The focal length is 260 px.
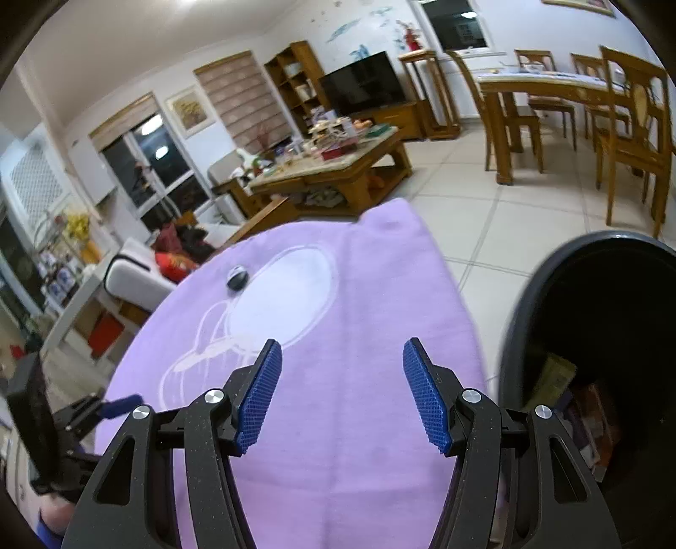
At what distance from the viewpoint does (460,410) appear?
7.3cm

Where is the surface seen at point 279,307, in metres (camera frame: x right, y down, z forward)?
(-0.067, 0.026, 0.288)

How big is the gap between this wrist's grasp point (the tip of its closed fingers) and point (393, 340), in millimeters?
73

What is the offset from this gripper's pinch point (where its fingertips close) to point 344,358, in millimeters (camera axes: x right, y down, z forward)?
(3, 22, 71)

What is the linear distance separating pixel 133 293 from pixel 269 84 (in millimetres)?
4162

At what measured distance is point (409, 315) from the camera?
0.199 metres

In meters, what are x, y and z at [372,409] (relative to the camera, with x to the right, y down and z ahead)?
(0.022, 0.083, 0.158)

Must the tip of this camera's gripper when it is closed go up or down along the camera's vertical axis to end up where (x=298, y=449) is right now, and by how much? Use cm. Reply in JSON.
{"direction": "down", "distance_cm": 7.9}

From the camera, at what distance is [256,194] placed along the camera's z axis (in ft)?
8.007

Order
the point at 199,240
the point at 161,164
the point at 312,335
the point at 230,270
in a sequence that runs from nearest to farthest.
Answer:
the point at 312,335, the point at 230,270, the point at 199,240, the point at 161,164

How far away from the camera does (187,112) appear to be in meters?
2.604

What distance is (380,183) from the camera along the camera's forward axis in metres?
1.860

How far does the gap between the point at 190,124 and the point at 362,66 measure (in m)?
2.421

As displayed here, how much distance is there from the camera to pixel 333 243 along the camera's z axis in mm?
316

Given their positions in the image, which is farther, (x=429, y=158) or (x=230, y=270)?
(x=429, y=158)

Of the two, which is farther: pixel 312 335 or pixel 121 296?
pixel 121 296

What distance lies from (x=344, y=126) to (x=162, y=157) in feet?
8.574

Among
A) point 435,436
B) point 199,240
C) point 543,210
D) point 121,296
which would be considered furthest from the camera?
point 199,240

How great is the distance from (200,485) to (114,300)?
117.5cm

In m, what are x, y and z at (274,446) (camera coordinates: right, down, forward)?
(-0.048, 0.120, 0.163)

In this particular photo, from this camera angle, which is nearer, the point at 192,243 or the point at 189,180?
the point at 192,243

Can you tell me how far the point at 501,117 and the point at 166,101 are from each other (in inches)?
152.42

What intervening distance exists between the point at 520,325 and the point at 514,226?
137.8 centimetres

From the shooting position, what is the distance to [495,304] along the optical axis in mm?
944

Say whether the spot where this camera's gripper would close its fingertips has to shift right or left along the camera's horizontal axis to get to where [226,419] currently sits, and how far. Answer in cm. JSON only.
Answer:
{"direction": "left", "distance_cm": 3.7}

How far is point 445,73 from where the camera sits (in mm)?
2168

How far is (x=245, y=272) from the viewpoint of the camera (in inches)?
14.26
